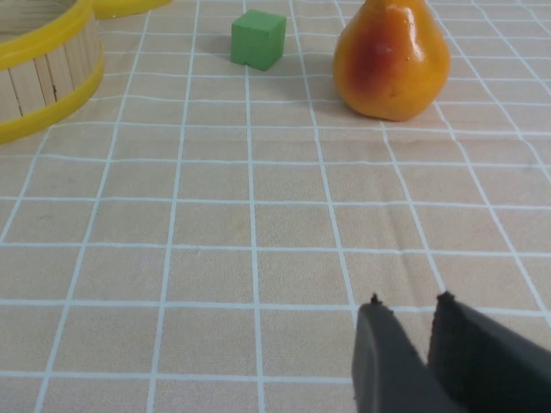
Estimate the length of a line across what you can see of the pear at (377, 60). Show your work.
Physical span ≈ 7.9 cm
Edges: (333, 60), (450, 60)
Span in pixels = 450 − 333 = 117 px
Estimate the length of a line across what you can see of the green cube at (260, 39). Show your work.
Physical span ≈ 4.5 cm
Edges: (231, 37), (284, 42)
Span in pixels = √((284 − 231)² + (42 − 37)²) = 53 px
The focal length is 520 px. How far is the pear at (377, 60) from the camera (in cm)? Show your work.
Depth = focal length × physical span / span in pixels = 520 × 7.9 / 117 = 35.1 cm
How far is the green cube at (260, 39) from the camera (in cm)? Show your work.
Depth = focal length × physical span / span in pixels = 520 × 4.5 / 53 = 44.2 cm
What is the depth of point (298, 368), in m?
0.243
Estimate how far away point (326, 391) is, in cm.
23.5
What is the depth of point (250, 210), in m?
0.321
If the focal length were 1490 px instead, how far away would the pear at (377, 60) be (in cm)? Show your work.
Depth = focal length × physical span / span in pixels = 1490 × 7.9 / 117 = 100.6 cm
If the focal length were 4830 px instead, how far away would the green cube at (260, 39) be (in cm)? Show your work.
Depth = focal length × physical span / span in pixels = 4830 × 4.5 / 53 = 410.1 cm
